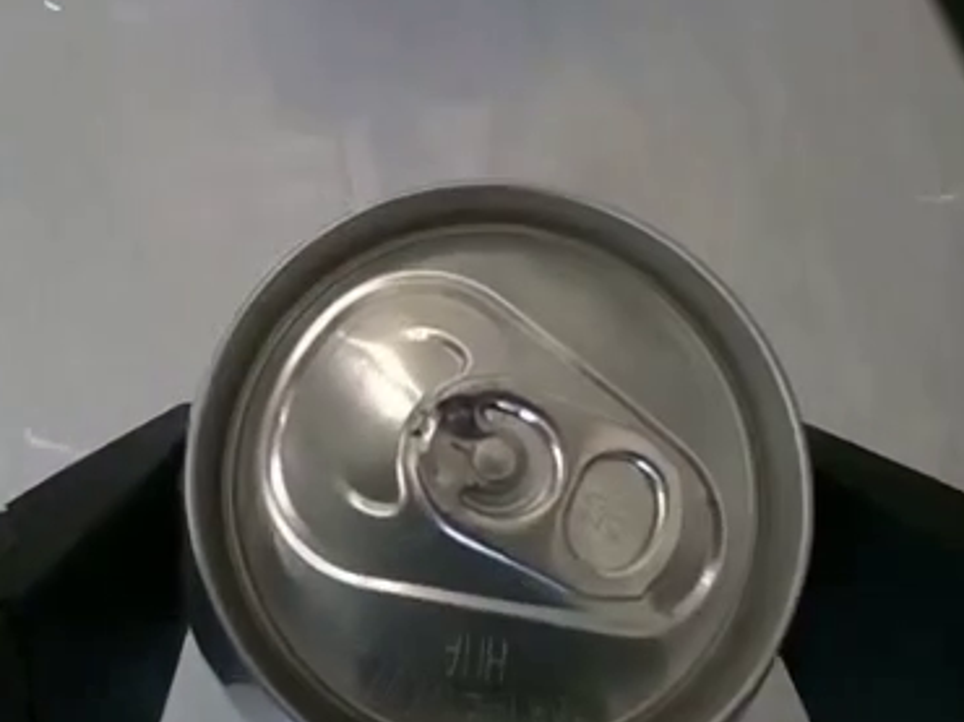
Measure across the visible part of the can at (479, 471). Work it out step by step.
Real size ≈ 6.1 cm
Endpoints: (186, 469), (808, 475)
Size in the image = sqrt((808 - 186)^2 + (475 - 469)^2) = 622 px
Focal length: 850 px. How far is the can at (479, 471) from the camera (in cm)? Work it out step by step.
Distance = focal length * real size / size in the image = 850 * 6.1 / 622 = 8.3 cm
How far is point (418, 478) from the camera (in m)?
0.080
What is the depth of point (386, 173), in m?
0.225
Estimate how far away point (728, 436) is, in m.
0.086
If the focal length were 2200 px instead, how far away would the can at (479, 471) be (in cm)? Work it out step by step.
Distance = focal length * real size / size in the image = 2200 * 6.1 / 622 = 21.6 cm
